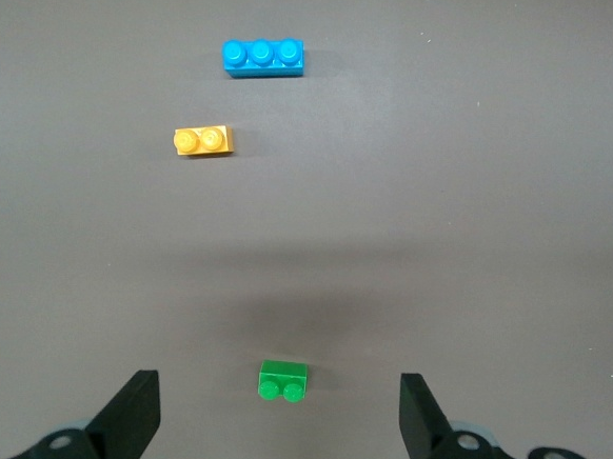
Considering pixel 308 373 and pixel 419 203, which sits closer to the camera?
pixel 419 203

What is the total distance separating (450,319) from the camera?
0.572 meters

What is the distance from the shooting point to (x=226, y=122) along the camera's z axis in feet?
1.737

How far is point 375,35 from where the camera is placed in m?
0.510

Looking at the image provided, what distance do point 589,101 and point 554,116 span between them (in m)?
0.047

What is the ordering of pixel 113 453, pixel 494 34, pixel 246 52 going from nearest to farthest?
1. pixel 113 453
2. pixel 246 52
3. pixel 494 34

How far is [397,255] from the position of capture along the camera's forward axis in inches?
21.92

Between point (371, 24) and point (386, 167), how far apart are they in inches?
7.09

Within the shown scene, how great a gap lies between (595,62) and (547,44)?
0.067 m

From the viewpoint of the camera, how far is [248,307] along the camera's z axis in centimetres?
57.1

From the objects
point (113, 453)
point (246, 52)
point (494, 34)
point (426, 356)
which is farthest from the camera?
point (426, 356)

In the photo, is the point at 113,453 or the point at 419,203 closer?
the point at 113,453

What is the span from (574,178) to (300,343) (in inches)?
17.07

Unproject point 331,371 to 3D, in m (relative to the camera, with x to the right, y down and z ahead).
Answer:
(0.036, 0.203, 0.586)

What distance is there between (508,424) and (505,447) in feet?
0.125

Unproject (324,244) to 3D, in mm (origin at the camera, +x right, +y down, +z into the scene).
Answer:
(25, 21, 555)

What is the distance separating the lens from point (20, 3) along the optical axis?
1.660ft

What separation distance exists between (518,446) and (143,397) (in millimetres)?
654

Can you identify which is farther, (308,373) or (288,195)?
(308,373)

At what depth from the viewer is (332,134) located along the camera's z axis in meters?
0.531

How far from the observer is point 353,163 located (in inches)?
21.14

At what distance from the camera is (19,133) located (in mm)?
533

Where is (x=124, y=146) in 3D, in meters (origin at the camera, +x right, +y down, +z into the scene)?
(-0.239, -0.109, 0.535)
